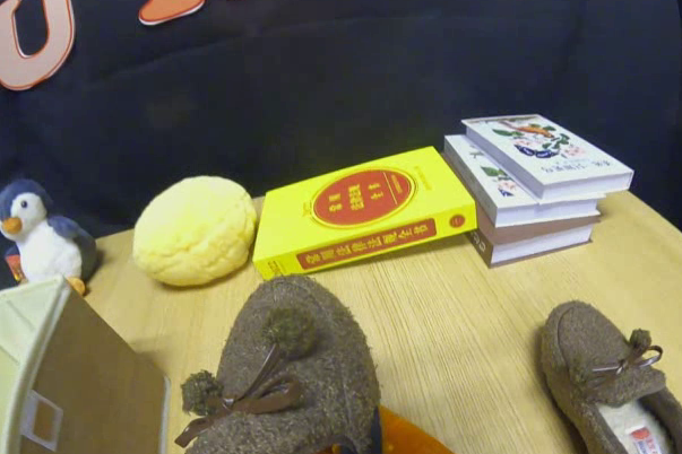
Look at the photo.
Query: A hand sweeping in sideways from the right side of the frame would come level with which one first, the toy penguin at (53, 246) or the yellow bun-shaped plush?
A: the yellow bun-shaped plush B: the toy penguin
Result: A
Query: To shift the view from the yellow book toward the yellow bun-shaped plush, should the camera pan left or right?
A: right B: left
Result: B
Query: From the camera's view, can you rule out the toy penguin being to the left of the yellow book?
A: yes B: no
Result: B
